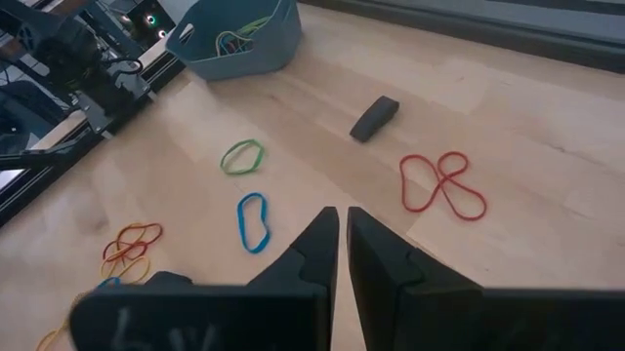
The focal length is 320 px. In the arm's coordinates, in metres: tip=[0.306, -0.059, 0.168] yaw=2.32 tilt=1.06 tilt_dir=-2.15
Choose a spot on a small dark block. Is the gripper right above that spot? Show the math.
Small dark block: at (381, 112)
Going straight down, the gripper lands at: (417, 330)
Offset right in the picture ≈ 0.007 m (as if seen from straight overhead; perspective puts the point's pixel left of the landing spot)
Offset up in the picture ≈ 0.212 m
Picture right, in the arm's axes = (cos(yaw), sin(yaw)) = (cos(2.32), sin(2.32)) = (-0.681, 0.732)
Picture up, in the arm's axes = (-sin(yaw), cos(yaw)) = (-0.732, -0.681)
Move = offset right × picture right + offset up × picture up = 0.007 × (-0.681, 0.732) + 0.212 × (-0.732, -0.681) = (-0.160, -0.139) m
New position = tip + move = (0.306, -0.059) + (-0.160, -0.139) = (0.146, -0.198) m
Length of the move = √((-0.160)² + (-0.139)²) = 0.212 m
Lined up (within 0.02 m)? 0.212 ≥ 0.02, so no
